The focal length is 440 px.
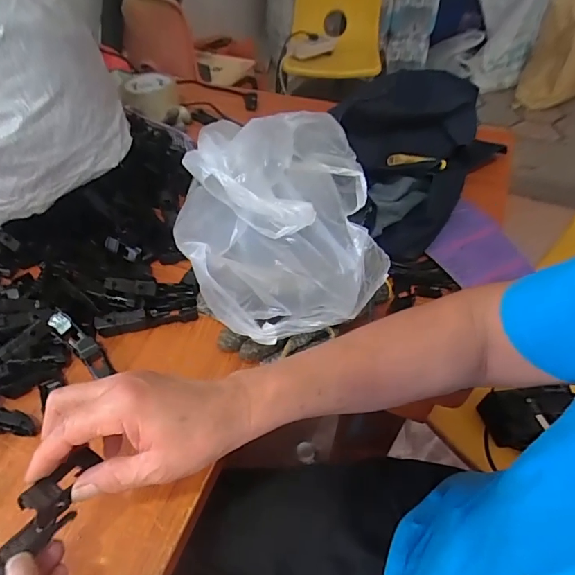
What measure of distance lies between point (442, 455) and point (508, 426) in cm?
31.6

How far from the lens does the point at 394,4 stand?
251.5 centimetres

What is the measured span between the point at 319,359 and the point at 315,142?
0.25 m

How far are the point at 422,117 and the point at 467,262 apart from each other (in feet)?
0.65

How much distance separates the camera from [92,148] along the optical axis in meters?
0.49

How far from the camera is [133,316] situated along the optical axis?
45.6 cm

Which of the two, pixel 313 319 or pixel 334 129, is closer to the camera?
pixel 313 319

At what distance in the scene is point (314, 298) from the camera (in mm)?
397

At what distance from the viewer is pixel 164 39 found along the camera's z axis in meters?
1.35

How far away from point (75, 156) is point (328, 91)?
1.40 metres

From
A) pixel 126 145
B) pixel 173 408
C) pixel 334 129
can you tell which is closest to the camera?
pixel 173 408

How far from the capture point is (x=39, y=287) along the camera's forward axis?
1.594 ft

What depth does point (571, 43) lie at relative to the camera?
227.7 centimetres

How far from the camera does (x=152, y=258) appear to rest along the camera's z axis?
534 millimetres

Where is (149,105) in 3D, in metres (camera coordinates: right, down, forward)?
(-0.227, -0.292, 0.739)

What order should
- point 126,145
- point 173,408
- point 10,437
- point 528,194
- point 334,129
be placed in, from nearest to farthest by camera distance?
point 173,408, point 10,437, point 334,129, point 126,145, point 528,194

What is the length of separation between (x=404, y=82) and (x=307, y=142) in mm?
245

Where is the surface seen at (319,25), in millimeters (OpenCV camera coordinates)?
(137, -1191, 2193)

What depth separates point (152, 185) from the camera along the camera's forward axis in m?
0.59

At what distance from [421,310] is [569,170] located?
1.96 meters

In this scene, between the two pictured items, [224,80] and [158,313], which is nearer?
[158,313]

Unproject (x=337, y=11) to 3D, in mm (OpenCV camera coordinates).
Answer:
(213, -1237, 2174)
